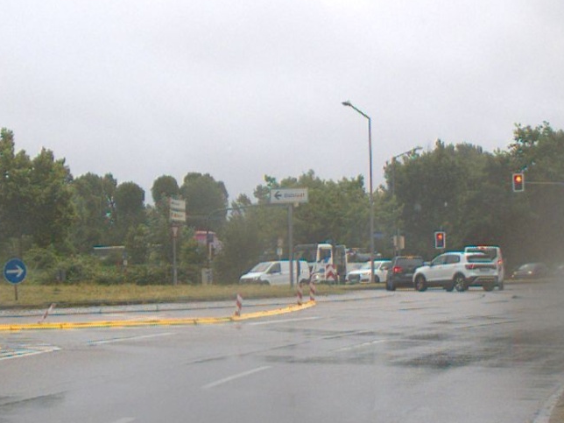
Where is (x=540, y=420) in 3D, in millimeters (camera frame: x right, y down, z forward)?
(2414, 1865, 13273)

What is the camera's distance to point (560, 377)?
17431 mm

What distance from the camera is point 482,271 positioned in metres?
59.1

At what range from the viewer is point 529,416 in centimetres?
1374

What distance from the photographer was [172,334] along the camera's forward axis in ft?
83.0

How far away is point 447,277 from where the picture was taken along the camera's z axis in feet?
197

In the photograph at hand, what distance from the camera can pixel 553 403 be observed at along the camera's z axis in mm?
14587

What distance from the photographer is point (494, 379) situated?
55.9ft

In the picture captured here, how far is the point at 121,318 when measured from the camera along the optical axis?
30.9 metres

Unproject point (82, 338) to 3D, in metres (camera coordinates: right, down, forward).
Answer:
(-3.44, 2.09, 24.20)

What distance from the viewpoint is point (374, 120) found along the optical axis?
45615mm

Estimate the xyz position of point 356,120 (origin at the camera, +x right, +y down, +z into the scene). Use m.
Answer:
(2.40, -2.79, 45.98)
